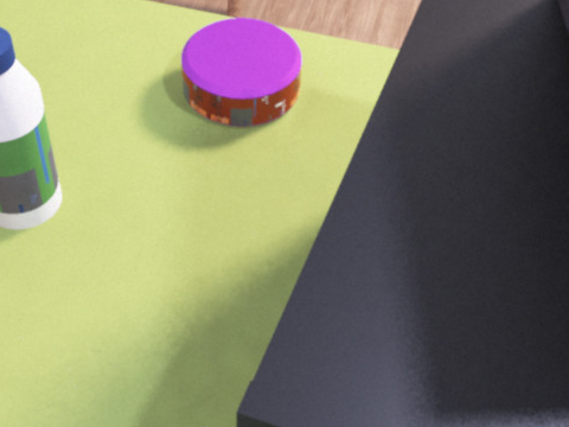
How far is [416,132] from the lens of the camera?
382mm

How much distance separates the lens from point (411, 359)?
1.034ft

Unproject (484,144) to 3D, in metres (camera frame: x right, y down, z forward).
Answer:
(0.079, -0.027, 0.379)

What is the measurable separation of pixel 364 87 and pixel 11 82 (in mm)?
271

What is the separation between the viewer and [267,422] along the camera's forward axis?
29.9 cm

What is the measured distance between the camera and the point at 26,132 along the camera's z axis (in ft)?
1.838

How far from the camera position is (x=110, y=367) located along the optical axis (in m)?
0.556

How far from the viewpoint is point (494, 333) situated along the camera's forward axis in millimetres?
322

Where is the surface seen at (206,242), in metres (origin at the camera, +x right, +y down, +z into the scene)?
(-0.049, 0.018, 0.614)

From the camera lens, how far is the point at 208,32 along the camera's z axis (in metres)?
0.690

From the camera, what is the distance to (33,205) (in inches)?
23.79

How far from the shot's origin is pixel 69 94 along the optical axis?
69.5 cm

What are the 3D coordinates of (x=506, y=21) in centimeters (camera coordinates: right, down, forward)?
(10.1, -8.7, 42.9)
